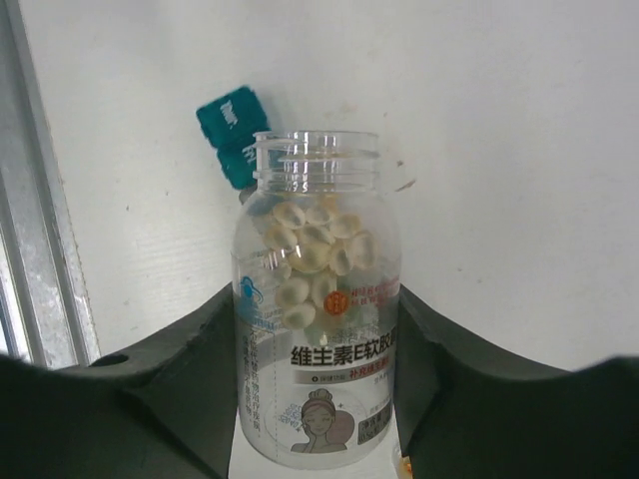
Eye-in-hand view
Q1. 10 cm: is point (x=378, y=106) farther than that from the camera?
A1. yes

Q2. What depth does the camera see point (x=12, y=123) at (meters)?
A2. about 0.263 m

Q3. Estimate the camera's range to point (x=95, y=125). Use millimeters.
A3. about 262 mm

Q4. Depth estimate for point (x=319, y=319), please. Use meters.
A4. about 0.100 m

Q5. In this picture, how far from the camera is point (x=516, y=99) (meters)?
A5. about 0.272 m

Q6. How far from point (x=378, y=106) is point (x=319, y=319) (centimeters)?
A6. about 20.8 cm

